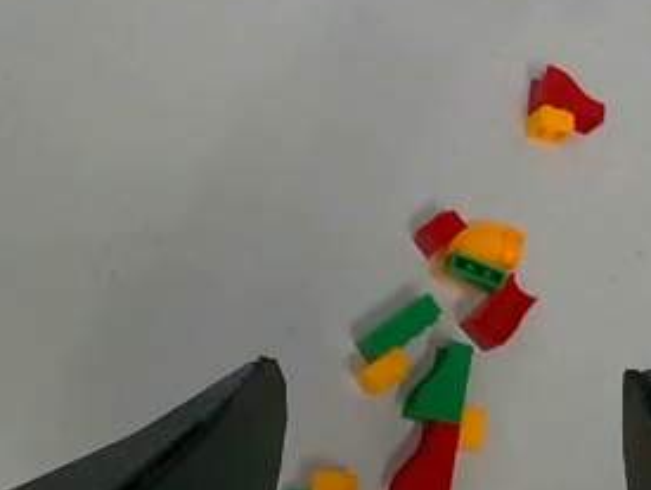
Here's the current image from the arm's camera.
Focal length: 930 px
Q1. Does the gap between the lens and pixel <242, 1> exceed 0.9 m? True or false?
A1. False

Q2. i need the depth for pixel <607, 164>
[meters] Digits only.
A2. 0.420

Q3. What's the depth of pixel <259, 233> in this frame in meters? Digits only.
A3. 0.364

